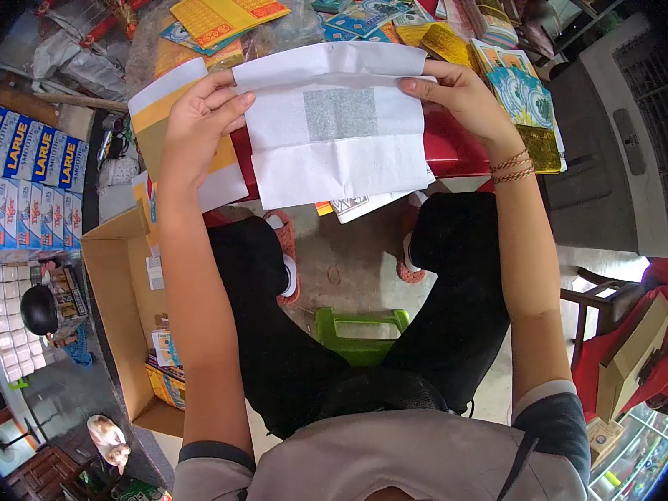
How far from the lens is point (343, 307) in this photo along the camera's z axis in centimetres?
77.6

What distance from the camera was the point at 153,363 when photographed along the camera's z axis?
71.0 cm

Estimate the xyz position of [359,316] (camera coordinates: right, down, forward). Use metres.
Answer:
(0.080, 0.206, 0.781)

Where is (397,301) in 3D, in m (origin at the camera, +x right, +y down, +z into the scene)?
(0.199, 0.159, 0.778)

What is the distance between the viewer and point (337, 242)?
77.5 centimetres

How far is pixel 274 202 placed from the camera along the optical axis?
274 millimetres

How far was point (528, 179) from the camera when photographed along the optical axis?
0.673ft

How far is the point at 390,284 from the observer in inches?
30.31

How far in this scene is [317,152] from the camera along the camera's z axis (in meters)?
0.249

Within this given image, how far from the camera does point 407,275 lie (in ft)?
2.465

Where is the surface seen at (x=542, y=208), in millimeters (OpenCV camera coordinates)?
(229, -48, 212)

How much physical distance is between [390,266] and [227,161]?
598 millimetres

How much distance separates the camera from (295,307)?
767 millimetres

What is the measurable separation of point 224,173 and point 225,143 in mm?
36
